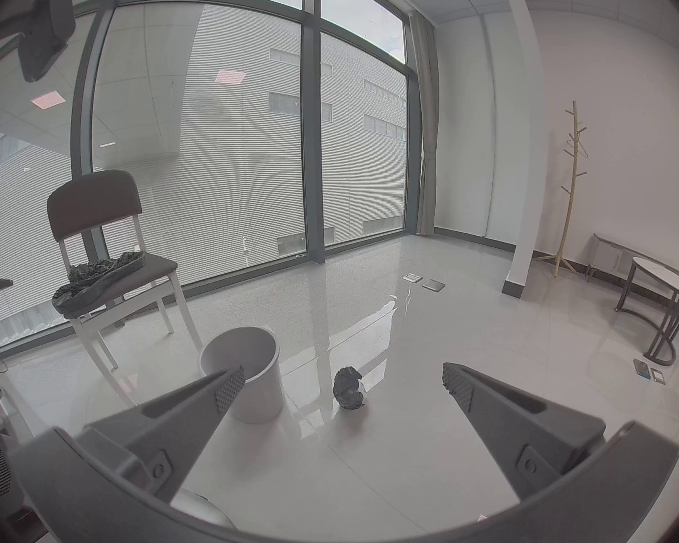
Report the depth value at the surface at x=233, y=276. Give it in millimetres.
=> The surface at x=233, y=276 sits about 1343 mm away.
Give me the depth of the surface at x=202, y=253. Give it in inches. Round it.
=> Close to 49 in.
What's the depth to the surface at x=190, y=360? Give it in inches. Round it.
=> That's 29 in.
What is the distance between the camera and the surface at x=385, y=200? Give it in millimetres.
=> Roughly 2266 mm from the viewpoint.
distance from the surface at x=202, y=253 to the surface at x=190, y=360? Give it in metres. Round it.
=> Roughly 0.77 m.
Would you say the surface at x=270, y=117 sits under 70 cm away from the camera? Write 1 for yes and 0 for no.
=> 0
